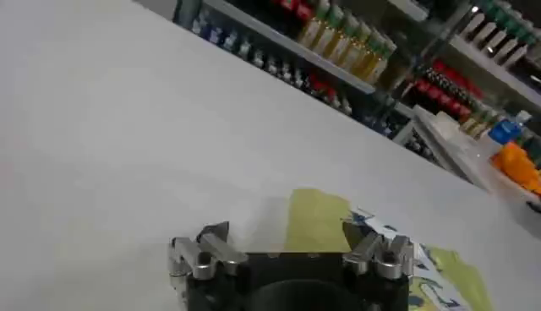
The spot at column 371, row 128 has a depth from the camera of 1.34 meters.
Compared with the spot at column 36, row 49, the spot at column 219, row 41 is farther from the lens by 0.93 meters.
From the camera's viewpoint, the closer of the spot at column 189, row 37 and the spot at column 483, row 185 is the spot at column 189, row 37.
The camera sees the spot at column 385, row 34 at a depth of 1.39 meters.
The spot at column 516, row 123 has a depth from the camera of 0.90 meters.
